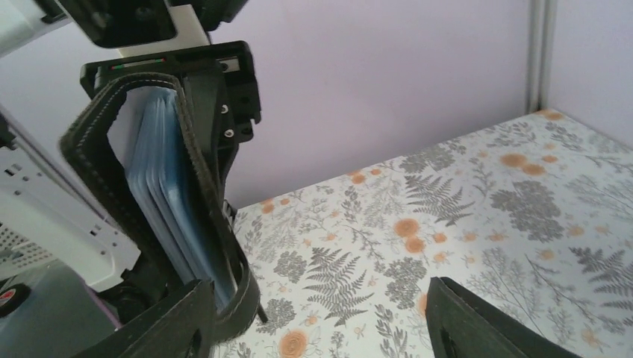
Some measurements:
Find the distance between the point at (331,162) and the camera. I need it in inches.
Approximately 29.0 in

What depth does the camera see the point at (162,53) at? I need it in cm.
Approximately 19.5 cm

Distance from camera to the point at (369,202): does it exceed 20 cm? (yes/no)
Yes

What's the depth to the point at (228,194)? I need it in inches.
Approximately 29.8 in

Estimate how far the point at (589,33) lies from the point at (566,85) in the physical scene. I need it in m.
Approximately 0.105 m

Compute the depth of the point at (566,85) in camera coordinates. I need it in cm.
Approximately 59.9 cm

